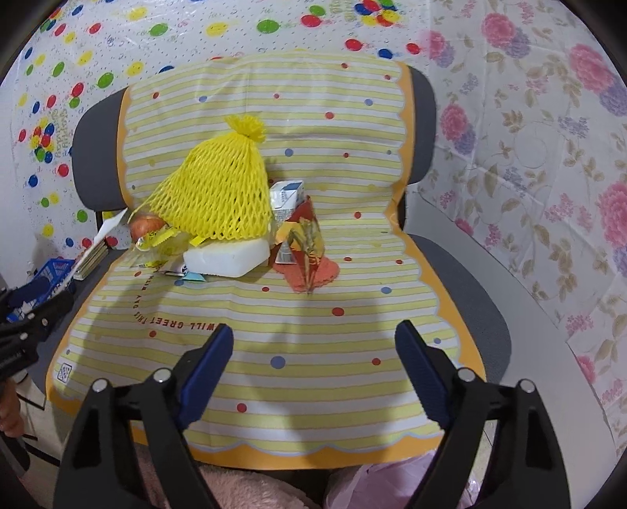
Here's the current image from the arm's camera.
please estimate depth for the spot at column 274, row 355
I need it in cm. Digits only. Answer: 23.1
I'd like to know the distance between the spot at column 263, row 394 and the spot at column 125, row 292. I need it in cm. Digits only. Answer: 27.9
What depth does the camera see the spot at column 446, row 214 at (cm)? Digits only. Answer: 61.6
Guess how far the spot at column 383, row 116 is from the lens. I need it in cm. Digits only. Answer: 35.5
Estimate depth: the spot at column 408, row 160. I need it in cm. Digits only. Answer: 39.2
The spot at column 125, row 292 vs the spot at column 263, row 394: is the first one farther from the camera? Answer: yes
Quick one: depth of the spot at column 385, row 233 (cm)? Digits only. Answer: 44.2
